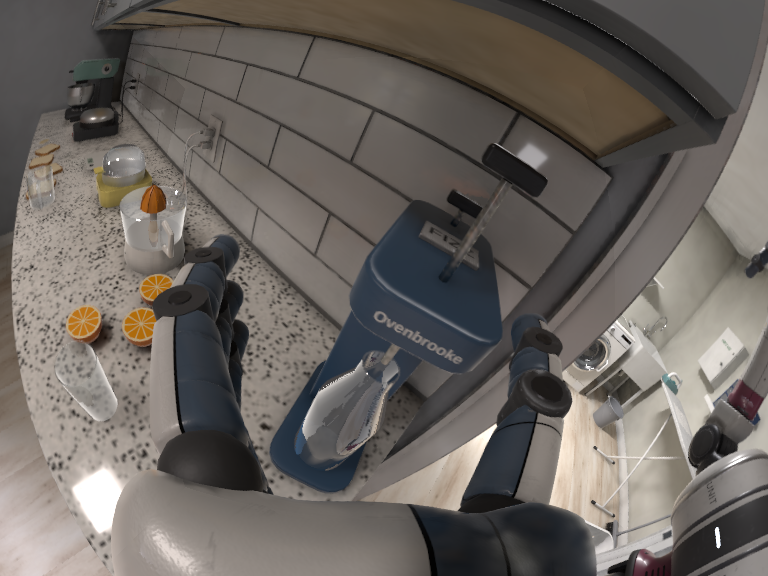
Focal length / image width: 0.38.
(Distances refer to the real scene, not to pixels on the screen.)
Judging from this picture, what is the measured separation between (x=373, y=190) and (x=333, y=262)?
17.5 cm

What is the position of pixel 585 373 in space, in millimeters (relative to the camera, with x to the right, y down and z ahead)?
(2061, 875, 2434)

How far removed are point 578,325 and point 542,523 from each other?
0.431 meters

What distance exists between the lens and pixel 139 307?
1.446ft

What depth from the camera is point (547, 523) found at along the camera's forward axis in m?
0.031

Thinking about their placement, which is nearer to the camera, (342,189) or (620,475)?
(342,189)

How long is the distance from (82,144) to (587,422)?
13.773ft

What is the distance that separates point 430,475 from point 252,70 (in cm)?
183.9

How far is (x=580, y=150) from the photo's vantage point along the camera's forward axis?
0.995 feet

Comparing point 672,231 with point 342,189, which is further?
point 342,189

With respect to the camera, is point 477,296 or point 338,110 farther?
point 338,110

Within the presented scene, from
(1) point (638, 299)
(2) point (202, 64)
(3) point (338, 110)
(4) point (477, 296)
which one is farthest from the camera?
(1) point (638, 299)

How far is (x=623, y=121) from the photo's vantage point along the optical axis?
13.6 centimetres

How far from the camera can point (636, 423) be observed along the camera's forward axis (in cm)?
208.4

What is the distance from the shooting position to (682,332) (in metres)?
2.121

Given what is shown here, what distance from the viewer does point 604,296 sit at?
337 mm

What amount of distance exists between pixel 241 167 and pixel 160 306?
725mm

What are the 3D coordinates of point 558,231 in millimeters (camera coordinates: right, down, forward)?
(244, -79, 357)

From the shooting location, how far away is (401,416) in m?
0.542

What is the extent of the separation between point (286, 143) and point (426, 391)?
0.595 m

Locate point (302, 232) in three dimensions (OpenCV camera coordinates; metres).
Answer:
(-0.174, -0.118, 0.603)

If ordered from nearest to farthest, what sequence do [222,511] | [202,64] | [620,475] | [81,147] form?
1. [222,511]
2. [202,64]
3. [81,147]
4. [620,475]

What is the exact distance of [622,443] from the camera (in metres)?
2.077
